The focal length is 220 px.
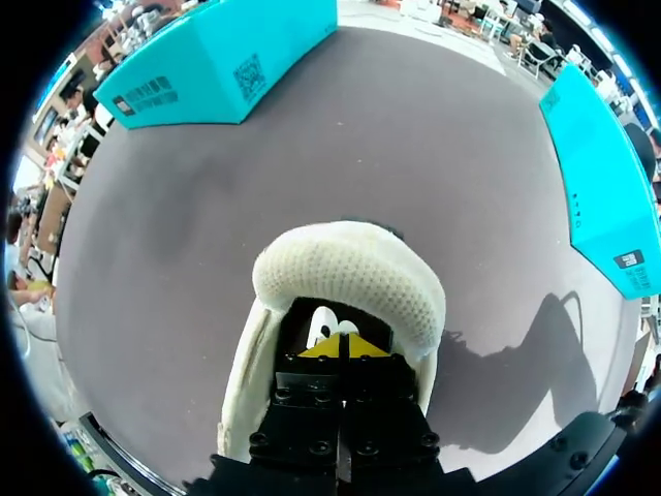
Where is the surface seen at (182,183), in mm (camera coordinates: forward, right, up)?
(173, -172, 75)

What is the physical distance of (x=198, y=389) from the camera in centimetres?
13.4

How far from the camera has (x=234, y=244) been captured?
159mm

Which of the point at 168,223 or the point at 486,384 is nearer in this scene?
the point at 486,384

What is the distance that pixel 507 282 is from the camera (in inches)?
5.92

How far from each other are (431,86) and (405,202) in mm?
183

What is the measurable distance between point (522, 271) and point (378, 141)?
180mm

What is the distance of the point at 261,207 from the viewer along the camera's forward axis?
0.541ft

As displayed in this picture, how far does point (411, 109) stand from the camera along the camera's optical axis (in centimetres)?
18.6

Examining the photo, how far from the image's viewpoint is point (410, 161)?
17.2cm

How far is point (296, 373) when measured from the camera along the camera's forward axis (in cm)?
7.0

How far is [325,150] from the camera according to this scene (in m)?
0.175

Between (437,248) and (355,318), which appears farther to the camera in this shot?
(437,248)

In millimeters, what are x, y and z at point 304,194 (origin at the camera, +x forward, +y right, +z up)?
(166, -33, 47)

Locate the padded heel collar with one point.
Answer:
(351, 273)

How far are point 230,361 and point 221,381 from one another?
24 mm

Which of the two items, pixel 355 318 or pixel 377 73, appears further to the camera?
pixel 377 73

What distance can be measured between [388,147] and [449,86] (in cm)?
16.3
